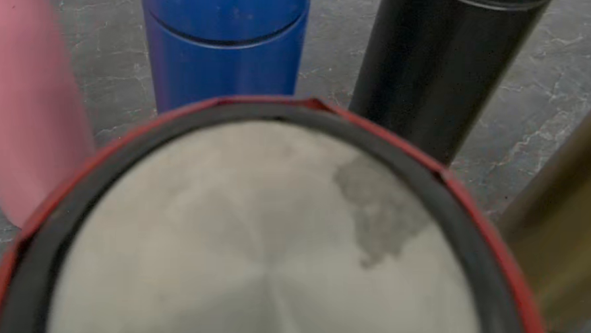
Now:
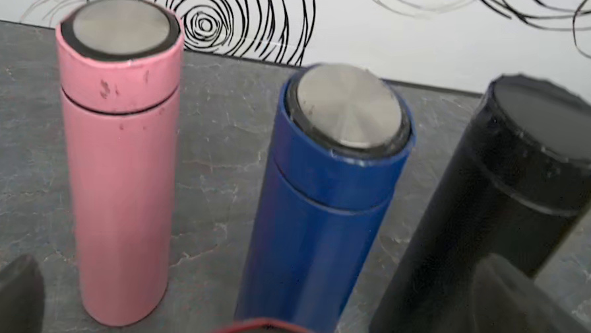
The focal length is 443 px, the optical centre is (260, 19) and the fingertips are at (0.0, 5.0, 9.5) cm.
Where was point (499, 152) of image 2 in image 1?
out of view
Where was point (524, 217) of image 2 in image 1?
[474, 26]
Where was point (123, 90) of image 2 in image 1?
out of view
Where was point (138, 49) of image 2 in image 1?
out of view
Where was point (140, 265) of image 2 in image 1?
[48, 160]
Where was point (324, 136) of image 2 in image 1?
out of view
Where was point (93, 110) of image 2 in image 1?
out of view
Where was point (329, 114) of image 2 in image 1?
out of view
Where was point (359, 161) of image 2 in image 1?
out of view
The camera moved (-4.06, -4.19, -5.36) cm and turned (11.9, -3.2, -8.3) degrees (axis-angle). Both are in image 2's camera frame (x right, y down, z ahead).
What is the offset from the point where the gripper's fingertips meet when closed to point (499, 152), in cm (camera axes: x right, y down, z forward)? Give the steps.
In image 1: out of view, so can't triangulate
Estimated depth ≈ 21.7 cm
Right of the camera ≈ 11.8 cm
Down from the camera ≈ 6.1 cm
From the fingertips = (right, down, depth) - fingertips = (11.8, 6.1, 21.7) - (0.0, 5.0, 9.5) = (11.8, 1.1, 12.2) cm
Between the fingers? no
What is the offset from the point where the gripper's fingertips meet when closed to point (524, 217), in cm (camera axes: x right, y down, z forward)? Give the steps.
In image 1: (474, 26)
Lens distortion: small, but non-square pixels can throw off triangulation
Estimated depth ≈ 21.6 cm
Right of the camera ≈ 12.9 cm
Down from the camera ≈ 9.0 cm
From the fingertips = (right, down, depth) - fingertips = (12.9, 9.0, 21.6) - (0.0, 5.0, 9.5) = (12.9, 4.0, 12.1) cm
Between the fingers? no
